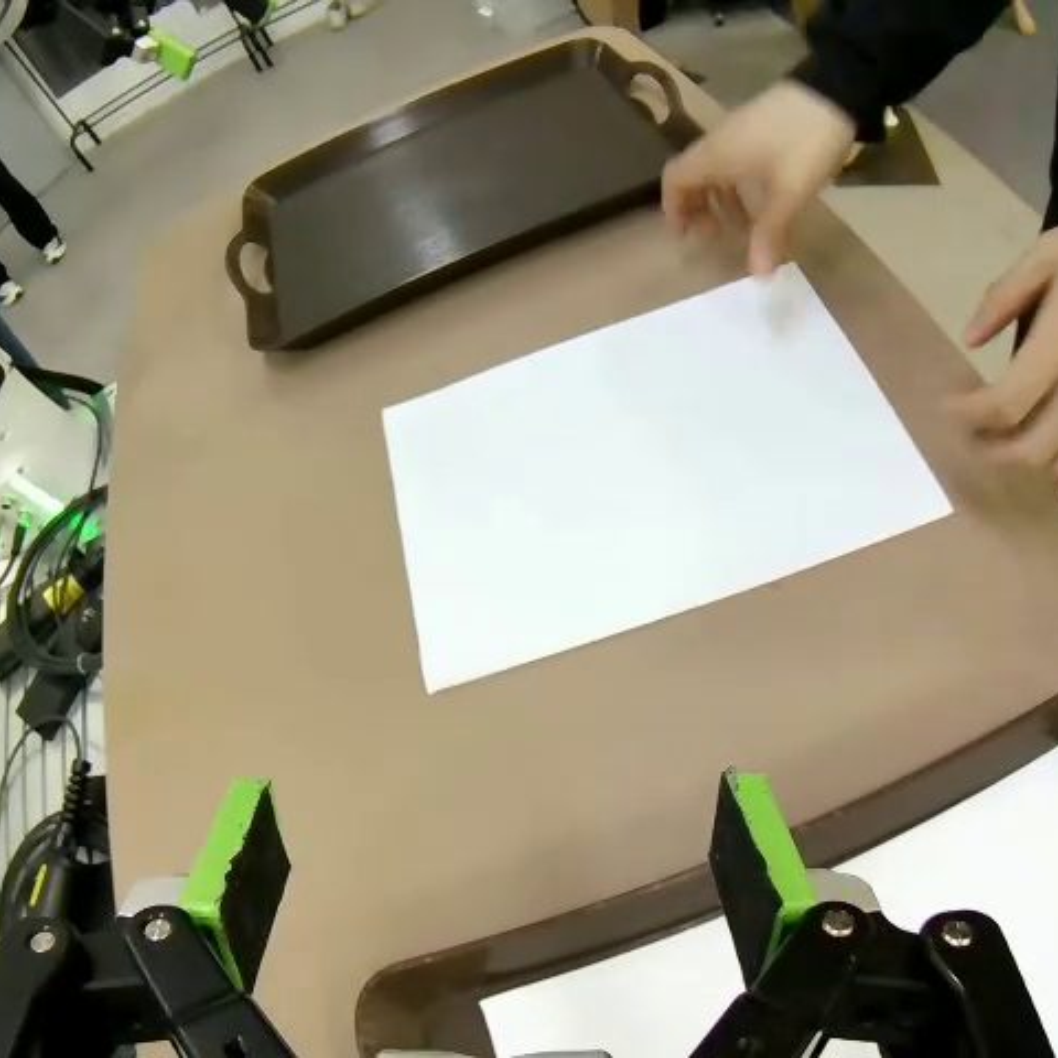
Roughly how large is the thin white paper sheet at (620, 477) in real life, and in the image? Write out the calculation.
True span ≈ 30.0 cm
Edges: (404, 552), (879, 388)
Span in pixels = √((879 − 404)² + (552 − 388)²) = 503 px
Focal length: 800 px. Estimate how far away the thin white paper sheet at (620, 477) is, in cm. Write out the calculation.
Depth = focal length × true span ÷ span in pixels = 800 × 30.0 ÷ 503 = 47.7 cm
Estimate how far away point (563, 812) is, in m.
0.370
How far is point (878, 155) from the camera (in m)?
1.733
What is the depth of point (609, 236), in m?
0.558
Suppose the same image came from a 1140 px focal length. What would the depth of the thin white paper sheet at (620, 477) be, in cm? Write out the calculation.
Depth = focal length × true span ÷ span in pixels = 1140 × 30.0 ÷ 503 = 68.0 cm
